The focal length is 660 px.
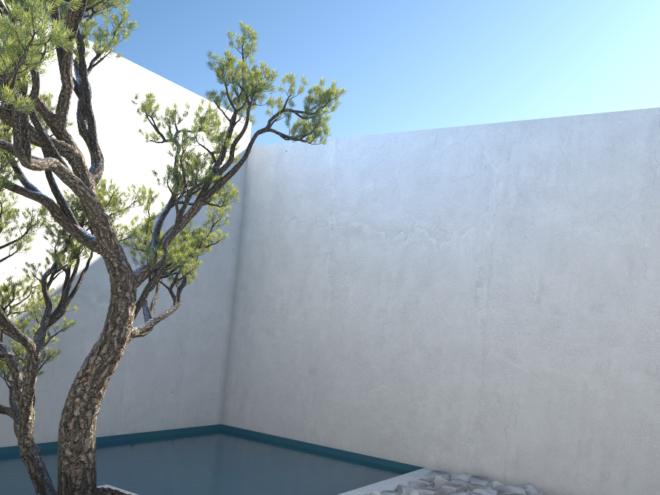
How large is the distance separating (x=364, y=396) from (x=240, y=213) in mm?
2222

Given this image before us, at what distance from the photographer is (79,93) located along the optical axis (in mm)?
3353

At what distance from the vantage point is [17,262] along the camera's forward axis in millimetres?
4470

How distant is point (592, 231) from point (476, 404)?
153 cm

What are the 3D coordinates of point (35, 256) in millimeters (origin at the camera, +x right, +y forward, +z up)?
(-2086, 4587, -59)

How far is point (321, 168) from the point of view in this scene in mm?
6082

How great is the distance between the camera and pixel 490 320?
16.5 ft

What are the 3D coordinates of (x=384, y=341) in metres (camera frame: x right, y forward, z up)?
(0.46, 5.47, -0.79)

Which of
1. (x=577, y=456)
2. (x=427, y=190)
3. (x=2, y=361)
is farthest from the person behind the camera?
(x=427, y=190)

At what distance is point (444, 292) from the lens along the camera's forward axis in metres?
5.26

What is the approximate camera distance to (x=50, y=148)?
2.81 m

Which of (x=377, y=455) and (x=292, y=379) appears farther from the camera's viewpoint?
(x=292, y=379)

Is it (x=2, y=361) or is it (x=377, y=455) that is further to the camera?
(x=377, y=455)

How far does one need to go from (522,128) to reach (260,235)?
8.47ft

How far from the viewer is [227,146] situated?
3.39m

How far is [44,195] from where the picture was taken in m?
3.18

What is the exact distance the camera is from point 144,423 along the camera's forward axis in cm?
543

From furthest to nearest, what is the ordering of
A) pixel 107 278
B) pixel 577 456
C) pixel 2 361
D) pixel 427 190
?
pixel 427 190 > pixel 107 278 > pixel 577 456 > pixel 2 361

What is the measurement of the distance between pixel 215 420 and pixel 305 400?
1.01 m

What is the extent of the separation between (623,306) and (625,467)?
1.09 m

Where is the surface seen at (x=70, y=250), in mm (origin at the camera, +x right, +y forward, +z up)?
(-1513, 3791, -19)

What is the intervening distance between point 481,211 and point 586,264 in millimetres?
893

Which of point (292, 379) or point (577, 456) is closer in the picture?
point (577, 456)
